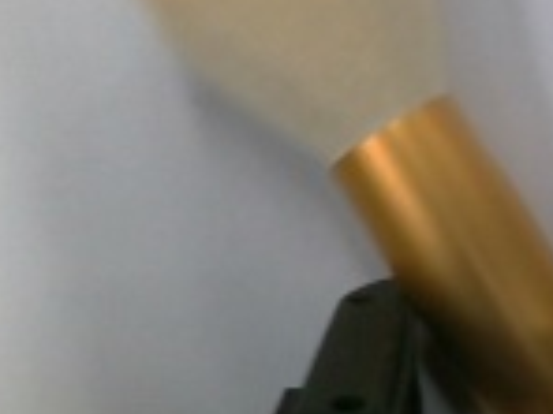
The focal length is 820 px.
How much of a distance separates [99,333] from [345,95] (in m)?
0.053

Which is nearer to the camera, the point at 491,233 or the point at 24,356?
the point at 491,233

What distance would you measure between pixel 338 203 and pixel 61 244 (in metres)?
0.037

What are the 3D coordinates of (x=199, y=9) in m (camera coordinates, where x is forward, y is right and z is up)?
(0.086, -0.007, 0.019)

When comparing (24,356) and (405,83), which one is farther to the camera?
(24,356)

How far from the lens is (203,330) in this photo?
113mm

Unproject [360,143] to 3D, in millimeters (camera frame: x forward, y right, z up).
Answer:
(81, 8, 6)

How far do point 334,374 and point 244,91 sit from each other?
3.1 cm

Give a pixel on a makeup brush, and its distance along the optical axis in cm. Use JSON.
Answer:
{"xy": [487, 296], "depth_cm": 7.4}

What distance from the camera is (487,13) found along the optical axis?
0.103 metres

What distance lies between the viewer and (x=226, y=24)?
85mm

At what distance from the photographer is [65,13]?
0.117 meters

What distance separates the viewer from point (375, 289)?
0.087 metres

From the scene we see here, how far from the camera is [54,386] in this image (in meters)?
0.118

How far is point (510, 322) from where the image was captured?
2.91 inches

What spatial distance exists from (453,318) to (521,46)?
4.3 cm

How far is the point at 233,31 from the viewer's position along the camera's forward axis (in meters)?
0.085
